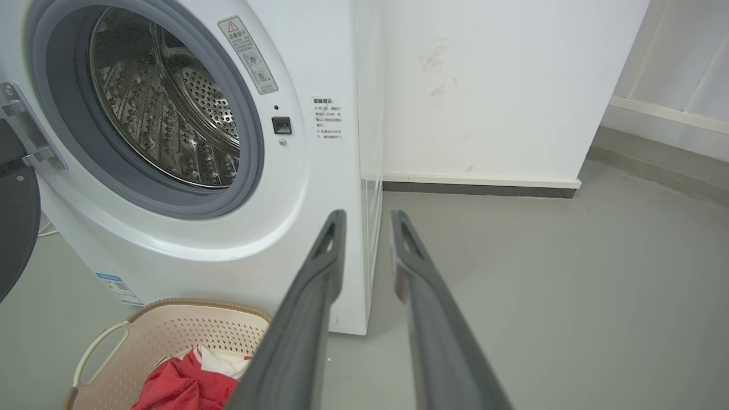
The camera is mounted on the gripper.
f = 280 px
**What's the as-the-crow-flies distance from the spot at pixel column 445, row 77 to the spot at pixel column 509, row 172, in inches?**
Close to 15.5 in.

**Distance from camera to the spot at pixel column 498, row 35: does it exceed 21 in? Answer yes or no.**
Yes

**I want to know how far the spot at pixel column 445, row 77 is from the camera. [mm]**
About 821 mm.

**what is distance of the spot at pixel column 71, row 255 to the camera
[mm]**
It's roughly 832 mm from the lens.

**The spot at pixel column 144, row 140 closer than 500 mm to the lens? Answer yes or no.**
No

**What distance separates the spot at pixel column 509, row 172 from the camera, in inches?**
That's 37.7 in.

